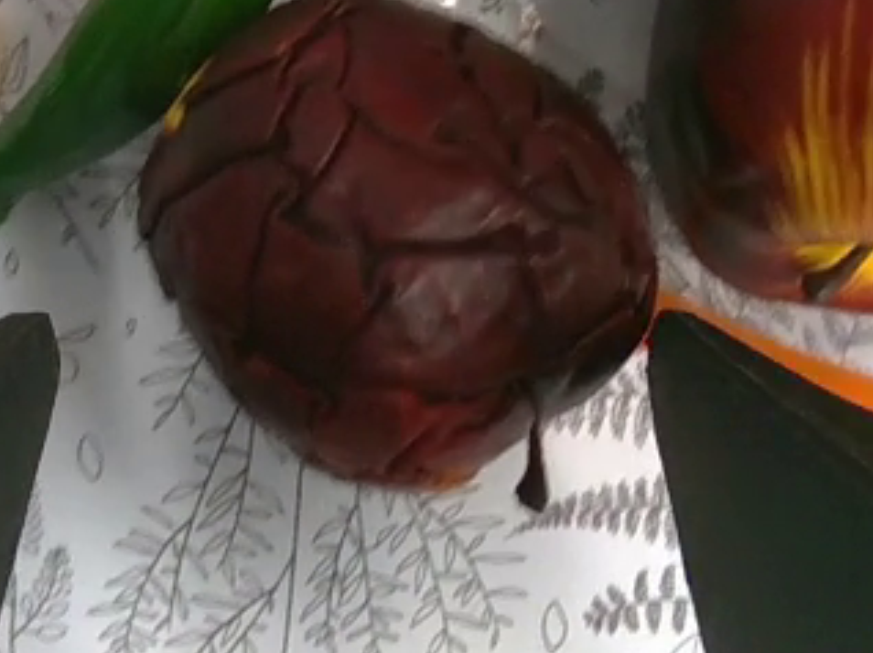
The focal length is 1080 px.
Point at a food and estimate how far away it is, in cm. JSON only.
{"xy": [396, 229], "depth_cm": 13.0}
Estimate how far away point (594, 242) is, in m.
0.138
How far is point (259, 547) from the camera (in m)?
0.191
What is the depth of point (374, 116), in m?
0.135
